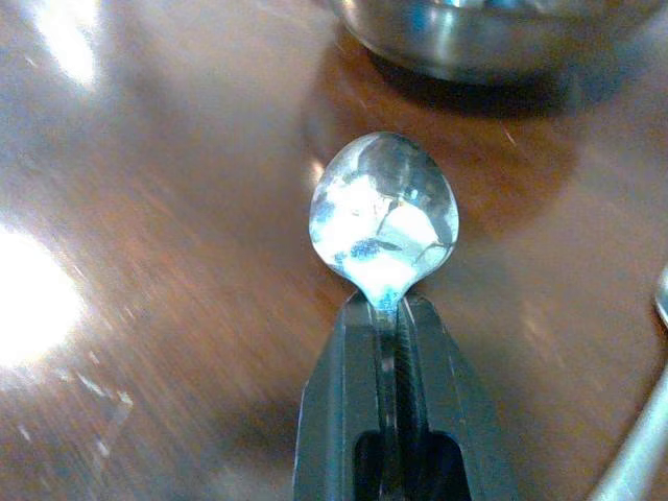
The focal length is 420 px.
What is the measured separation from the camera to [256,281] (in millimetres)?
128

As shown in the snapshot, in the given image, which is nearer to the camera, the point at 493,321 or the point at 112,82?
the point at 493,321

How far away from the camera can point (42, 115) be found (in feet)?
0.574

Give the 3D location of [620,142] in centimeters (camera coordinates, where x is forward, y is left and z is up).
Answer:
(16.5, -11.4, 4.1)

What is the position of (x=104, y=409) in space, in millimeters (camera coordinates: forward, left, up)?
(107, 58, -42)

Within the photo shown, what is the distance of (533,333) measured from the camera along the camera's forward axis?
11.7 cm

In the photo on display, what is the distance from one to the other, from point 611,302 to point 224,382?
0.368 feet

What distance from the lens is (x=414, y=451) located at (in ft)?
0.232

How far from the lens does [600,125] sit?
0.561ft

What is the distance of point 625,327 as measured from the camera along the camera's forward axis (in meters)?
0.118

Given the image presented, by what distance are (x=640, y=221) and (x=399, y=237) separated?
95 mm

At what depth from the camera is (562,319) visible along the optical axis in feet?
0.392

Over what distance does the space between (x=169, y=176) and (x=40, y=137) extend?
0.060 metres

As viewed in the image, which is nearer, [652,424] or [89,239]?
[652,424]

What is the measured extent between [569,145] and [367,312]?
0.125 m

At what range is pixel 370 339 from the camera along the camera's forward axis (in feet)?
0.267

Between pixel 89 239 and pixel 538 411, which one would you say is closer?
pixel 538 411
